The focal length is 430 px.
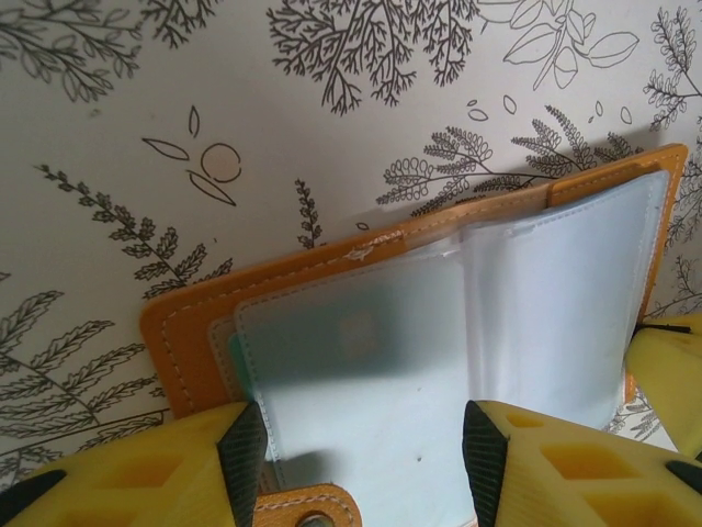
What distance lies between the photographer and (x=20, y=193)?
2.67 inches

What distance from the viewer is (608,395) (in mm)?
154

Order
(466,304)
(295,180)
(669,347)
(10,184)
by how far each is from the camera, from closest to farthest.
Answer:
(10,184), (295,180), (466,304), (669,347)

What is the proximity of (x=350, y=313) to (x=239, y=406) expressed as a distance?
0.03 metres

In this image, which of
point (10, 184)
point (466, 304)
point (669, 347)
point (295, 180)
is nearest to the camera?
point (10, 184)

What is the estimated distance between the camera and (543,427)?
74 mm

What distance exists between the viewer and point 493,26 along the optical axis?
0.321 feet

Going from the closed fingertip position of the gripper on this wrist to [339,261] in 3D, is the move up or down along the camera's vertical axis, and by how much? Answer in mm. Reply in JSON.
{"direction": "up", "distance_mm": 35}

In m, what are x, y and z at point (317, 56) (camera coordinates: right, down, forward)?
(-0.007, -0.040, 0.082)

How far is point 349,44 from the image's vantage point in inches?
3.32

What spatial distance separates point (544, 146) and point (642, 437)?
6.36 inches

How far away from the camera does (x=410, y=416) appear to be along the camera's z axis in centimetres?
11.0

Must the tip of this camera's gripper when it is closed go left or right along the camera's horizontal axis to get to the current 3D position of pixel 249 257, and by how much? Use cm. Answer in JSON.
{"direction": "left", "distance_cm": 2.3}

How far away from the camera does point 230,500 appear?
0.07 meters

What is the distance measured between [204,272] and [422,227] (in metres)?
0.05

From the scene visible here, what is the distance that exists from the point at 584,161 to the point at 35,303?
138 mm

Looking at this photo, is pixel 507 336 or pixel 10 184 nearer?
pixel 10 184

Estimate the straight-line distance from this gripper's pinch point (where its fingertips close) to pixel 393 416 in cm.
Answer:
1.7

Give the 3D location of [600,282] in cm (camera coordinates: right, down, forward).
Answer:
(7.4, 0.6, 12.8)

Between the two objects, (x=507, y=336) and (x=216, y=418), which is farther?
(x=507, y=336)

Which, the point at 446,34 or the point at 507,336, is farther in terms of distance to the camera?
the point at 507,336

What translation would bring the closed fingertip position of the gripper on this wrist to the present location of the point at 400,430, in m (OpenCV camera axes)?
(0.010, 0.009, 0.017)

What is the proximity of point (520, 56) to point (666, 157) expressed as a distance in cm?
6.1

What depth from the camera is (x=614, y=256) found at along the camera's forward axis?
0.417ft

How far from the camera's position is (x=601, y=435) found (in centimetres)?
7.1

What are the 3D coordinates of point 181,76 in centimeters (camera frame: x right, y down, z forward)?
(-3.0, -3.2, 7.3)
